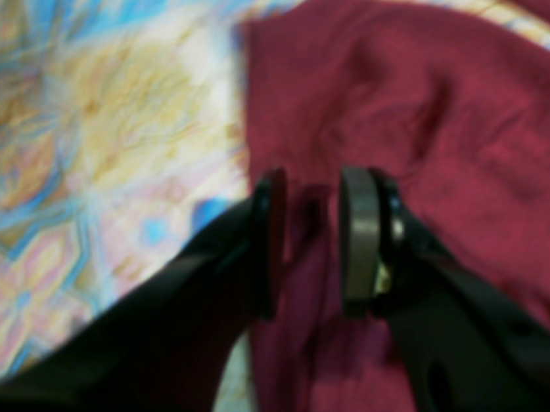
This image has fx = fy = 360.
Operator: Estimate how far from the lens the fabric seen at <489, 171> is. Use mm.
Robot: 184 millimeters
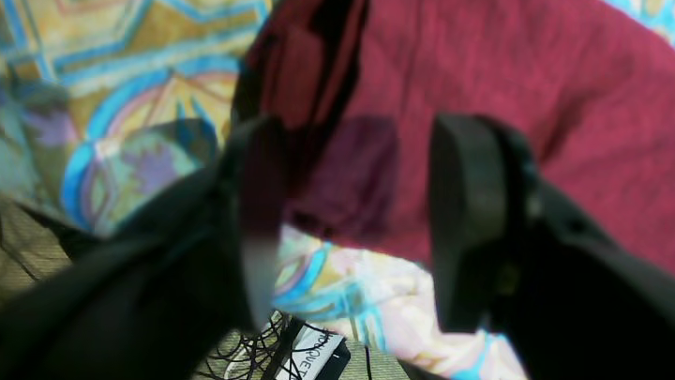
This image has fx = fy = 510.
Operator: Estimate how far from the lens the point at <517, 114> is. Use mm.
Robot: 170 millimeters
